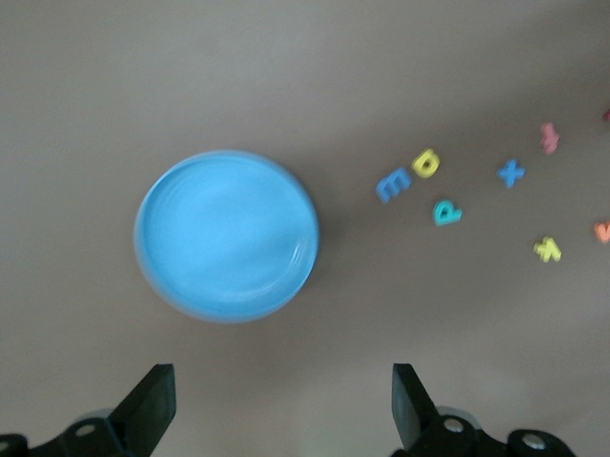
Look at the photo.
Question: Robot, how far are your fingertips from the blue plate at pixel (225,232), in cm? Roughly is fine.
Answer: It measures 28cm.

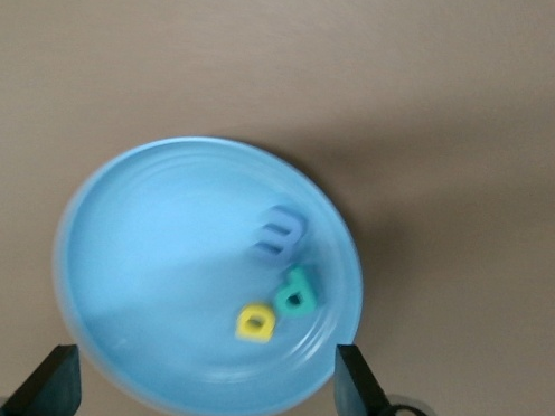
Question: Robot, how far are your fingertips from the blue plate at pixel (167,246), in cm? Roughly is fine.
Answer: It measures 14cm.

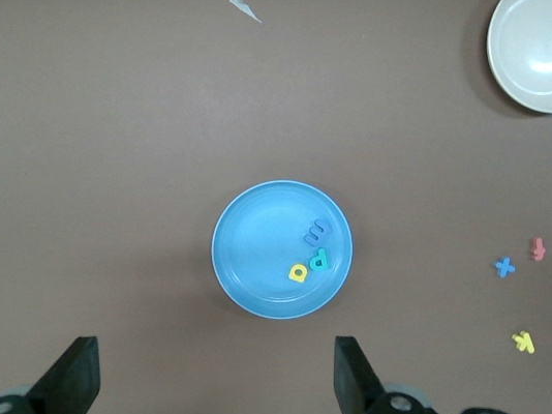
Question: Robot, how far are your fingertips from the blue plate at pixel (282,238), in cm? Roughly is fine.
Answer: It measures 42cm.

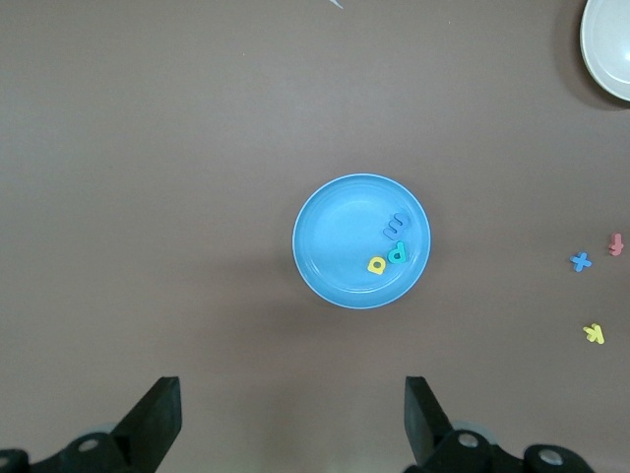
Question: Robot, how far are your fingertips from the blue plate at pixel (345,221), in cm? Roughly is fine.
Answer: It measures 41cm.

